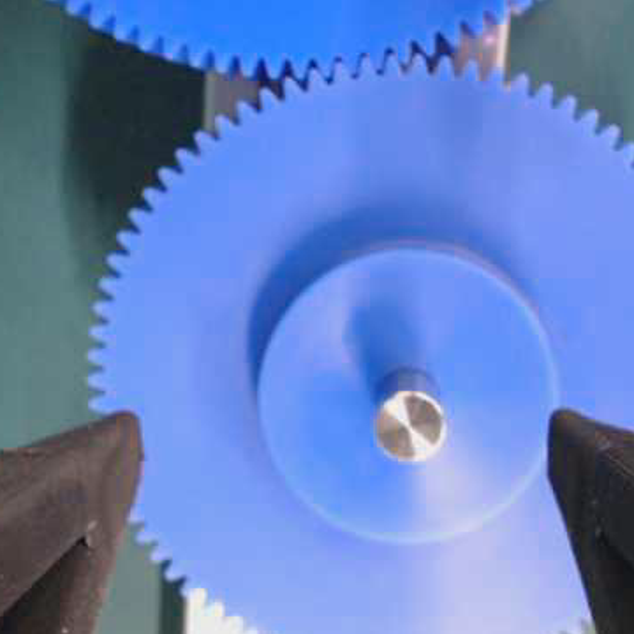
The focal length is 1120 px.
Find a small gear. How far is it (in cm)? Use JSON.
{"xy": [435, 242], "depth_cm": 21.1}
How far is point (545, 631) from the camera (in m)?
0.230
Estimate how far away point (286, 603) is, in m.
0.229
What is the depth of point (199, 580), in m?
0.229
